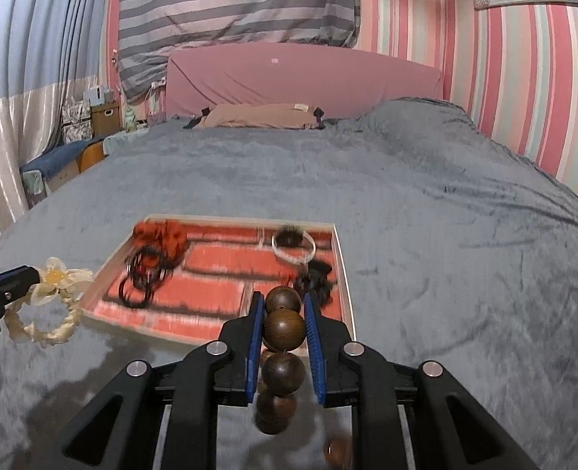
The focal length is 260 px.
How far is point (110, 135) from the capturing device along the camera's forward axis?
1.486 meters

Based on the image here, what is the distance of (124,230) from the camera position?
1.430ft

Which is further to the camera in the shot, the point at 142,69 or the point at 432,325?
the point at 142,69

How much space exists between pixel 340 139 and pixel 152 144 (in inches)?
33.17

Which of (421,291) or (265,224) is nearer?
(421,291)

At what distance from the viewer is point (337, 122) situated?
1.486 m

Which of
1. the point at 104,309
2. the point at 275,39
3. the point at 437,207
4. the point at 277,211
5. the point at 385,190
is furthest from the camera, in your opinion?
the point at 275,39

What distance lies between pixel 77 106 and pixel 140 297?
1950 mm

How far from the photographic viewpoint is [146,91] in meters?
1.550

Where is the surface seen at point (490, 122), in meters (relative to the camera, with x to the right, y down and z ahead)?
(1.159, -0.641, 1.058)

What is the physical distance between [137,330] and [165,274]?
0.127 meters

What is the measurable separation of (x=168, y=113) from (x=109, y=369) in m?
1.841

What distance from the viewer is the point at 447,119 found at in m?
1.171

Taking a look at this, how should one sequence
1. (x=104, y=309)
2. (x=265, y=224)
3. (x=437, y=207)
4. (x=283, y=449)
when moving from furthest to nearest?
(x=437, y=207), (x=265, y=224), (x=104, y=309), (x=283, y=449)

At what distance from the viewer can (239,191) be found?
0.596 meters

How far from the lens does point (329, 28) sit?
1.323 meters

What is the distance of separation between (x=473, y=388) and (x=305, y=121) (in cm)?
146.9

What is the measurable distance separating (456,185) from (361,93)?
1192 millimetres

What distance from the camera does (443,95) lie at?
4.843ft

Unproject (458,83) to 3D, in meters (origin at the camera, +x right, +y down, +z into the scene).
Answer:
(1.172, -1.036, 1.282)

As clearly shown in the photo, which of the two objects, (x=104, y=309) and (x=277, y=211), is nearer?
(x=104, y=309)

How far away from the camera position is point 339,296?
0.326m

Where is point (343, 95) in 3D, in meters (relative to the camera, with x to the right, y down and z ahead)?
(0.359, -0.909, 1.516)
